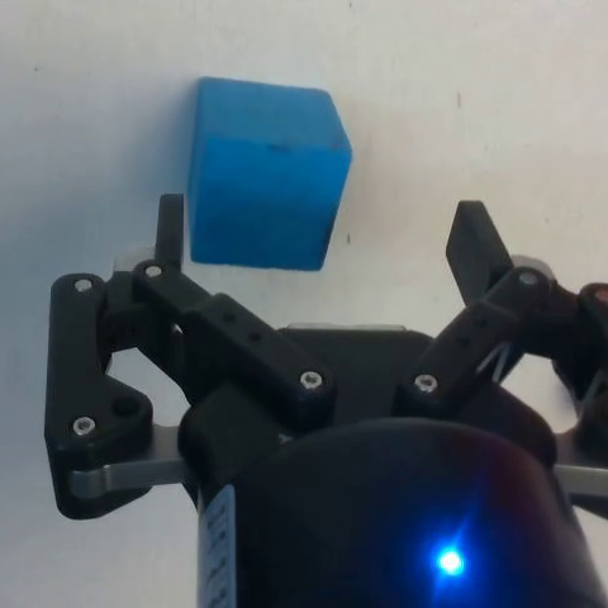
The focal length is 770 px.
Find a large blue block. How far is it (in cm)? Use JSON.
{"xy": [265, 171], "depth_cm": 25.0}
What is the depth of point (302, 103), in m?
0.277
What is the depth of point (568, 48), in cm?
28.8
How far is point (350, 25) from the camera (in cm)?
27.8
